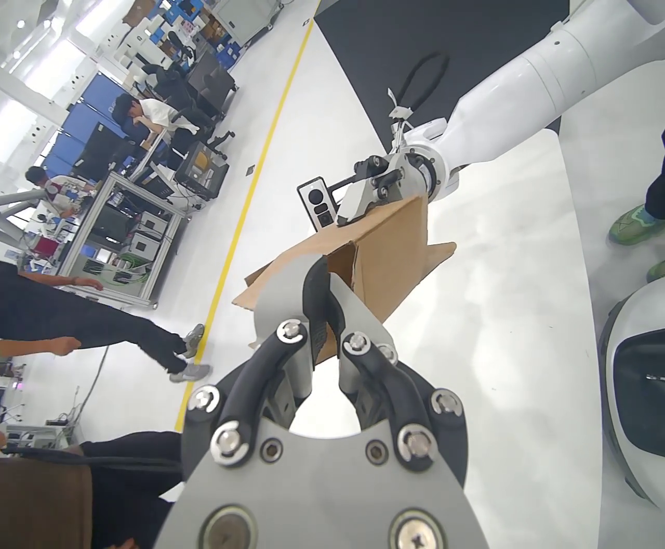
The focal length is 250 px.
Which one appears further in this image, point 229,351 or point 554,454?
point 229,351

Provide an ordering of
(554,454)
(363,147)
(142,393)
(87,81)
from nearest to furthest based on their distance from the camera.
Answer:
(554,454)
(363,147)
(142,393)
(87,81)

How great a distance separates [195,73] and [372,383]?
482.6 centimetres

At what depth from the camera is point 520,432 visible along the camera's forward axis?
13.40 inches

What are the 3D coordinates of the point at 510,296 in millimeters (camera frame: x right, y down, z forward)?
(315, 33, 408)

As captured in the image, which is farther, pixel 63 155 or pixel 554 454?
pixel 63 155

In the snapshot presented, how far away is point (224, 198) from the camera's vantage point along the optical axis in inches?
105.61

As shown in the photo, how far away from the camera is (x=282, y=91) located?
289.2 centimetres

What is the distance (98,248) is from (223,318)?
213.2cm

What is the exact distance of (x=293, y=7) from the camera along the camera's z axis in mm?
4206

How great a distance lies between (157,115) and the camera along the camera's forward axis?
2517 millimetres

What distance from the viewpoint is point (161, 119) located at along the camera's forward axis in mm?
2533

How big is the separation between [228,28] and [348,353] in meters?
6.74

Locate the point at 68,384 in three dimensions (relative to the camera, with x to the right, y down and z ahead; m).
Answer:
(-4.103, 1.730, 3.676)

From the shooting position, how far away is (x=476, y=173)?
514 millimetres

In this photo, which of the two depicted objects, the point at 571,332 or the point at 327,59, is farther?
the point at 327,59

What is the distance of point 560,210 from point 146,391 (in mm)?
2991

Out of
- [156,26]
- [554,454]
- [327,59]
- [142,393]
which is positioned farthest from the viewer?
[156,26]

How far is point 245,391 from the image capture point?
7.7cm

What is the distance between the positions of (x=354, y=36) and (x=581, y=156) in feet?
3.47

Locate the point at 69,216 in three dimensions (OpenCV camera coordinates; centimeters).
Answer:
(-294.1, -70.2, 268.2)

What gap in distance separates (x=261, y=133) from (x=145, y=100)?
4.098ft

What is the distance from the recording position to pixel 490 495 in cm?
33.1
